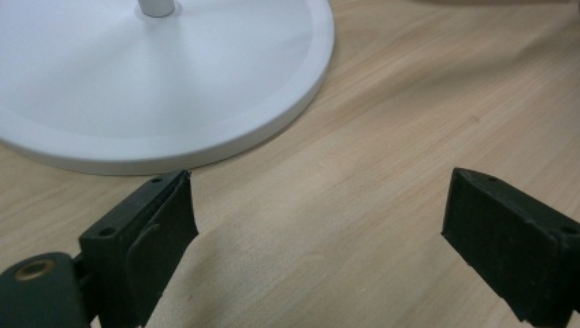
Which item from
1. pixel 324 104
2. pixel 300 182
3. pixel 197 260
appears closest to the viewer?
pixel 197 260

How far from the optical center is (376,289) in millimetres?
118

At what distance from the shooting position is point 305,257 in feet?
0.401

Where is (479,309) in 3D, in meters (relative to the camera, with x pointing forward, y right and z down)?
(0.118, 0.076, 0.058)

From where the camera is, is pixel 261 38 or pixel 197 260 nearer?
pixel 197 260

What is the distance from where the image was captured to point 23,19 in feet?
0.519

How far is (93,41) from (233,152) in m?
0.100

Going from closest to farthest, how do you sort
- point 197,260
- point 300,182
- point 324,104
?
point 197,260 < point 300,182 < point 324,104

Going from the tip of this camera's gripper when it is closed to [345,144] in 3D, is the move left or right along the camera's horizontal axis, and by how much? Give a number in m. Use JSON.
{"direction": "right", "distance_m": 0.019}

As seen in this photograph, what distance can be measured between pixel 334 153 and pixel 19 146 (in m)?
0.137

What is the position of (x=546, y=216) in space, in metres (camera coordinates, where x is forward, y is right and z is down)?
(0.064, 0.055, 0.011)

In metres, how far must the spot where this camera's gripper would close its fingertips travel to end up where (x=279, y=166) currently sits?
0.033

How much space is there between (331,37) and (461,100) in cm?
8.7

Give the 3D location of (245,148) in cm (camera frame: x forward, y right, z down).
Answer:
(14.1, -2.1, -0.8)

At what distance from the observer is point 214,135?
0.134m

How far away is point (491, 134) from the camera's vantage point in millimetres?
166

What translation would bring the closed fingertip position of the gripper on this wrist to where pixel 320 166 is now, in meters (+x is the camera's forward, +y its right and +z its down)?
(0.031, 0.005, -0.007)

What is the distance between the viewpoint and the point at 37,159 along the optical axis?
12.7 centimetres

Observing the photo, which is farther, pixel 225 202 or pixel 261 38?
pixel 261 38

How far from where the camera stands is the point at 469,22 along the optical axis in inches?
8.68

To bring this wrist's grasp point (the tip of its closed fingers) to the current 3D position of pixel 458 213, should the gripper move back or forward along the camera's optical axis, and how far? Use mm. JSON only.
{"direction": "back", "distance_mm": 29}

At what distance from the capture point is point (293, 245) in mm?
124

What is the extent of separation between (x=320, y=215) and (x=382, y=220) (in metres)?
0.028

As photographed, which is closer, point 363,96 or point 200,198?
point 200,198

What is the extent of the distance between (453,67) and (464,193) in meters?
0.143

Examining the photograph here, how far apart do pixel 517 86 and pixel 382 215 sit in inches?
5.47

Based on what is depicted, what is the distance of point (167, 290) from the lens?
0.362 ft
